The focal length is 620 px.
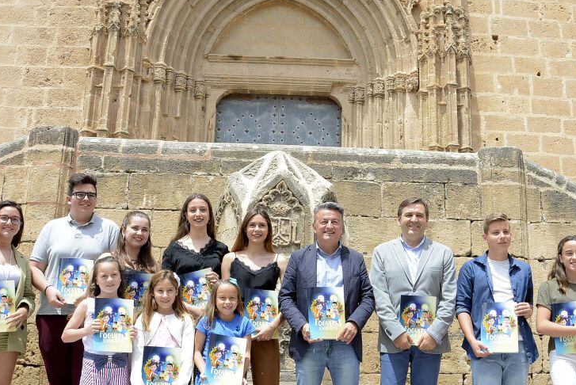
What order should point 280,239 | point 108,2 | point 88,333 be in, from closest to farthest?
point 88,333
point 280,239
point 108,2

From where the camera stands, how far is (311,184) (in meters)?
5.47

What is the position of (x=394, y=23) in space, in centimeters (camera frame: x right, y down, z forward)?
(194, -305, 1134)

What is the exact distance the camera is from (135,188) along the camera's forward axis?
6.51 m

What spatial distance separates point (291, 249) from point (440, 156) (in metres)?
2.25

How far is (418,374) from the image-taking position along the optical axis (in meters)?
3.95

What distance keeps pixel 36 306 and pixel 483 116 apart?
791 cm

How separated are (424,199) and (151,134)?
231 inches

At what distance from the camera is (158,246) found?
20.9 feet

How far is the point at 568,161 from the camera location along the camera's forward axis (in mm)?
10752

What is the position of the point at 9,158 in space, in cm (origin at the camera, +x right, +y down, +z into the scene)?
(-281, -33, 656)

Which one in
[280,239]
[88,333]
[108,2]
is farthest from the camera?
[108,2]

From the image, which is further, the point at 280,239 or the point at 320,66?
the point at 320,66

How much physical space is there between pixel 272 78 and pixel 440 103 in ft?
10.4

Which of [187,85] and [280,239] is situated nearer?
[280,239]

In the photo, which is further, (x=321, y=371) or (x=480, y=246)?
(x=480, y=246)

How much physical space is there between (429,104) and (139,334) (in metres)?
7.95

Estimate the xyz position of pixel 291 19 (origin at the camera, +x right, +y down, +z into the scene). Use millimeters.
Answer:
(89, -3316, 12217)

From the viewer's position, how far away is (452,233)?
6.36 metres

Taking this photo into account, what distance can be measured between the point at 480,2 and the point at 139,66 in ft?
20.3

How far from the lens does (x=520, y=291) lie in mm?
4038

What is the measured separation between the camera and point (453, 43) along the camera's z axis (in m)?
10.8

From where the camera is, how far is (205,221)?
4.45 m
